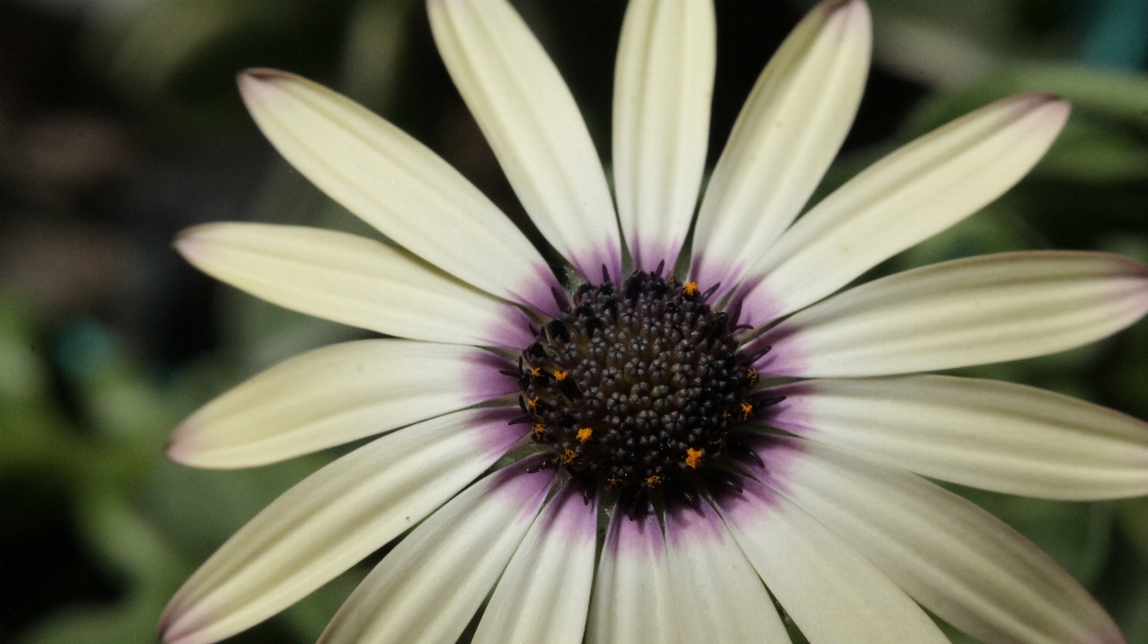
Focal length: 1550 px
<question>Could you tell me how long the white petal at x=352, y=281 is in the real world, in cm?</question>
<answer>1.8 cm</answer>
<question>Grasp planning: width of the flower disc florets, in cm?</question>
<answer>1.2 cm</answer>
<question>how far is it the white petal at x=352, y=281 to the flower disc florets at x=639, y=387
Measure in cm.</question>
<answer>1.7 cm</answer>
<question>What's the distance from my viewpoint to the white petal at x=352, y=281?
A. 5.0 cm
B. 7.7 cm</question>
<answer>B</answer>
